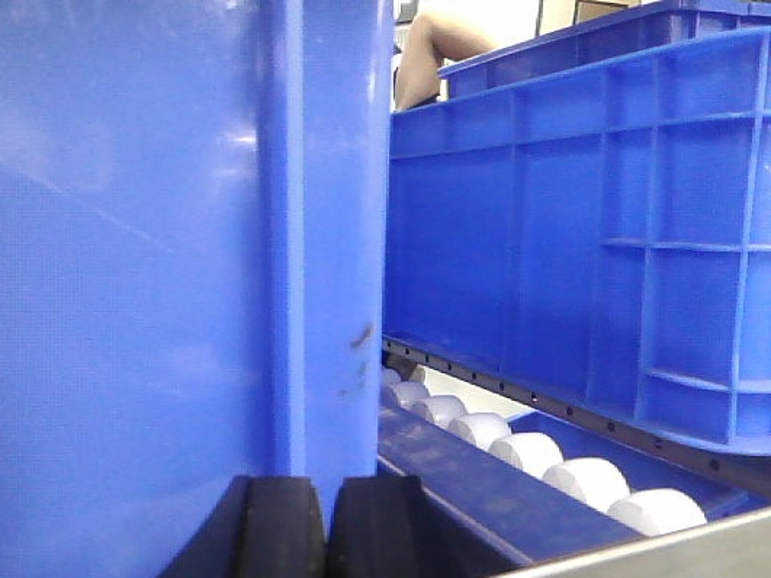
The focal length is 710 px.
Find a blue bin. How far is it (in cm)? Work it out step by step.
Location: (590, 243)
Opposite edges: (590, 66), (590, 408)
Size in the image = 408 − 66 = 342 px
Actual size ≈ 16.0 cm
Distance = focal length × actual size ÷ size in the image = 710 × 16.0 ÷ 342 = 33.2 cm
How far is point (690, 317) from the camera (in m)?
0.30
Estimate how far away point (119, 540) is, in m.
0.20
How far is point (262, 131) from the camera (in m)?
0.19
